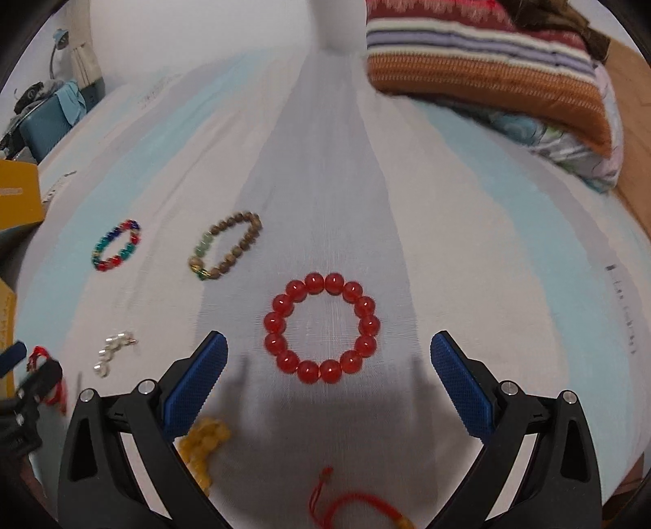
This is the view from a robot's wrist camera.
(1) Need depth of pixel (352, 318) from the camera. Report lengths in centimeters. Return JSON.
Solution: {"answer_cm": 16.2}
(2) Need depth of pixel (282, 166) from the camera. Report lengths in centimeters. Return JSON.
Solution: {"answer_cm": 26.8}
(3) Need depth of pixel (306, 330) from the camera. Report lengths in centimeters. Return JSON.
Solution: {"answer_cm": 15.6}
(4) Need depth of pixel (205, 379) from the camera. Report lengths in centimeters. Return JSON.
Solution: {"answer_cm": 8.4}
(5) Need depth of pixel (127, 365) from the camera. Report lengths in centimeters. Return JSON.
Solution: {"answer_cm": 12.4}
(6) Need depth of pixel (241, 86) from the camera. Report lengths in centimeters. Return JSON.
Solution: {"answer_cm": 49.1}
